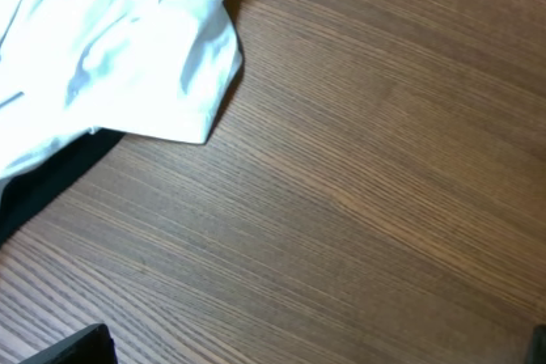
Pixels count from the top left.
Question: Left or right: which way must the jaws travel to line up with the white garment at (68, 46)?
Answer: left

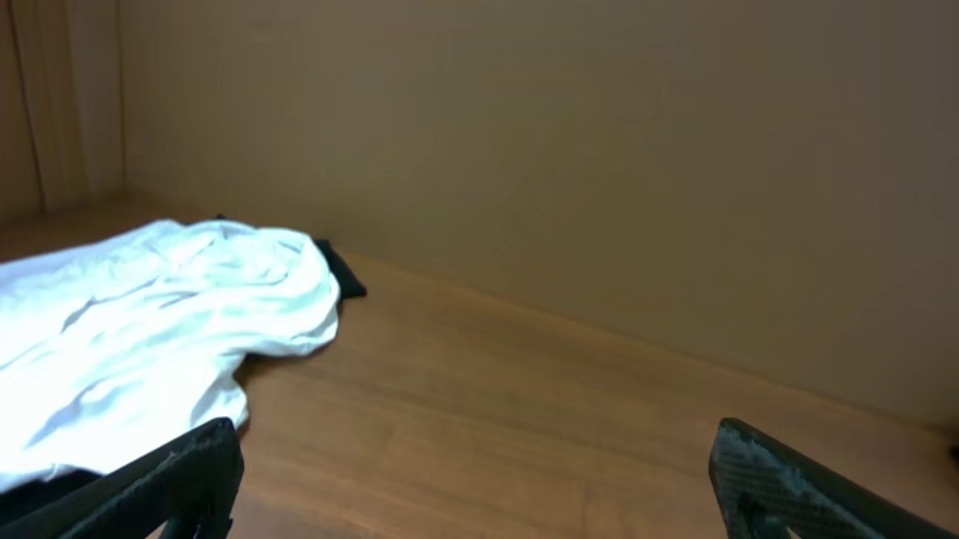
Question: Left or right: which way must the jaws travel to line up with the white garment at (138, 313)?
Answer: left

